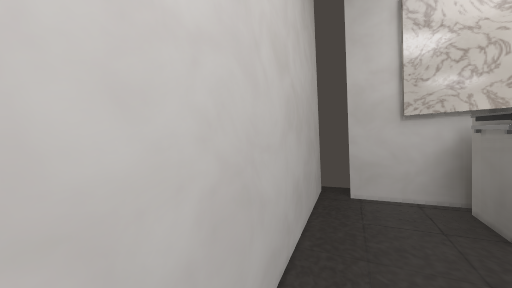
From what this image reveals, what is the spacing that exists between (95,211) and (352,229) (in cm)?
170.4

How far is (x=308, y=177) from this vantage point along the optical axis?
1.835 metres

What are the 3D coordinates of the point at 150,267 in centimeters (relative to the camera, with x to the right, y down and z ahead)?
(-21.2, 24.9, 38.9)

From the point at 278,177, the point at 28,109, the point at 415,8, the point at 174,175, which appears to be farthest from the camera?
the point at 415,8

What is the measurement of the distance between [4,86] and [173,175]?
0.280m

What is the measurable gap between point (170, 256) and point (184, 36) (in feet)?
1.727

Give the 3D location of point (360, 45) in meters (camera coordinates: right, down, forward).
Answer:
(1.119, -1.055, 2.071)

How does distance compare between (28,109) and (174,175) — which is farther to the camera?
(174,175)

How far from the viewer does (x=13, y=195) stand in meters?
0.235

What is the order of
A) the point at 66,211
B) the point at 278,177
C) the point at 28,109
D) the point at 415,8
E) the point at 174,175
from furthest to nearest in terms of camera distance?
the point at 415,8, the point at 278,177, the point at 174,175, the point at 66,211, the point at 28,109

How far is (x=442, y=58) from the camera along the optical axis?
1750mm

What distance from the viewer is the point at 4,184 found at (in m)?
0.229

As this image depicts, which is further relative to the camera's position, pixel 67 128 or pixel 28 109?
pixel 67 128

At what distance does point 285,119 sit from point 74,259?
110.2 cm

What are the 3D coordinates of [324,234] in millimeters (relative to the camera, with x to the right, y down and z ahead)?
(529, 699, 1493)

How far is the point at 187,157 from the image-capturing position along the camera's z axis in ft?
1.594

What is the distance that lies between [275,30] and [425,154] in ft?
6.238

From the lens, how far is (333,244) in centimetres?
135.8

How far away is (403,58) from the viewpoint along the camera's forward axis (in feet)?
6.143

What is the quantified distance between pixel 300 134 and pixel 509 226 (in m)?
1.476

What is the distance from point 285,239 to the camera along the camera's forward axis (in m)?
1.164

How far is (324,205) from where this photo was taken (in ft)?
6.762

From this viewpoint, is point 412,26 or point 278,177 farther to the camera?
point 412,26
